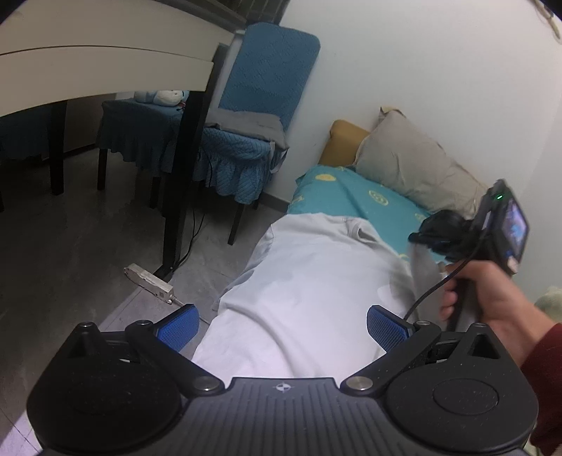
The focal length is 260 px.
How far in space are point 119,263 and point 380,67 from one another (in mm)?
1299

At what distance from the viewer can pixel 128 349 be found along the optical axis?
0.263ft

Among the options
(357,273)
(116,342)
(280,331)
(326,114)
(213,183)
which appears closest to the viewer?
(116,342)

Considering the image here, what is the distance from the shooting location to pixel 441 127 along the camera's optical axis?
960 millimetres

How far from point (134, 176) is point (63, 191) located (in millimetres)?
400

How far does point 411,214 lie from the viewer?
2.756 feet

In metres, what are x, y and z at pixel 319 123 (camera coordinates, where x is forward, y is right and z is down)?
(1.108, 0.164, -0.555)

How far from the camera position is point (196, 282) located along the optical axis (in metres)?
0.81

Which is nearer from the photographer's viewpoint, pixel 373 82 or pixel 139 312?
pixel 139 312

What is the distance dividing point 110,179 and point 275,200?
87.3cm

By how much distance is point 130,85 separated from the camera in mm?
300

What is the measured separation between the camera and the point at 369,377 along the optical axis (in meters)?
0.06

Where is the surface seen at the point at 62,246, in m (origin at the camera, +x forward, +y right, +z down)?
(0.681, -0.780, 0.007)

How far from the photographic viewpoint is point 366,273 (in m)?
0.40

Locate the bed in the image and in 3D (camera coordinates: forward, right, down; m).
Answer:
(369,196), at (0.799, 0.273, -0.152)

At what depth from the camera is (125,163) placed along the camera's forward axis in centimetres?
124.5

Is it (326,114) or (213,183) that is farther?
(326,114)

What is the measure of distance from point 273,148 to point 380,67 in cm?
66.0

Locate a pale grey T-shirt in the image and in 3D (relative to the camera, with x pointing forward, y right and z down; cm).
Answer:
[309, 281], at (35.1, 3.5, 4.9)
